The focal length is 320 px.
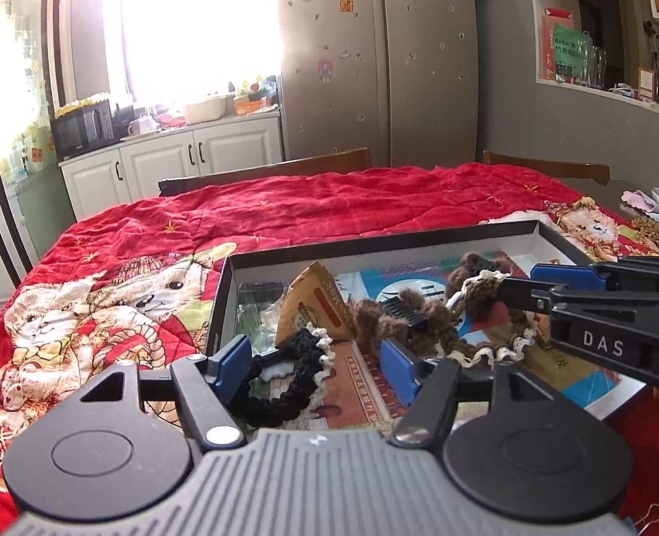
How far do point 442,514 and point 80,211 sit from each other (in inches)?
86.18

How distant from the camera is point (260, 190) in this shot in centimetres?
48.5

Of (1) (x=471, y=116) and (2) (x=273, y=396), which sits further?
(1) (x=471, y=116)

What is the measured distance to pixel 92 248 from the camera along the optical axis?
0.370 meters

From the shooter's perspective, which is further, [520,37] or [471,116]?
[471,116]

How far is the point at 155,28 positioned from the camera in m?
1.445

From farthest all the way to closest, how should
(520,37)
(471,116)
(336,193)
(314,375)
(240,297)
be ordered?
1. (471,116)
2. (520,37)
3. (336,193)
4. (240,297)
5. (314,375)

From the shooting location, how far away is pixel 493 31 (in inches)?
41.89

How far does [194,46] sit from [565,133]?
2091mm

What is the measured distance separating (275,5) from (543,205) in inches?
46.91

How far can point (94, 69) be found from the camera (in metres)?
1.397

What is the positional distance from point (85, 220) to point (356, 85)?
1132 millimetres

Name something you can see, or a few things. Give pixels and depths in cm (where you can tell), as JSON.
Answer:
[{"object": "shallow black box", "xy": [409, 237], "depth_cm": 28.1}, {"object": "tan paper packet", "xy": [318, 304], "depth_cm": 20.8}, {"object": "red bear-print quilt", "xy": [322, 204], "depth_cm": 42.1}, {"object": "metal clip", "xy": [650, 517]}]

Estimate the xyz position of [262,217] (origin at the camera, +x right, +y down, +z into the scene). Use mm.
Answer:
(-86, -66, 408)

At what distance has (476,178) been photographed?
1.703 feet

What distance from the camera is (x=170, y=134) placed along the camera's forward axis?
1.452 m

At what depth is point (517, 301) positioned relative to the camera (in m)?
0.177

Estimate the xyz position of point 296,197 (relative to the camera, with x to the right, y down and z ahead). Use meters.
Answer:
(-0.048, -0.102, 0.459)
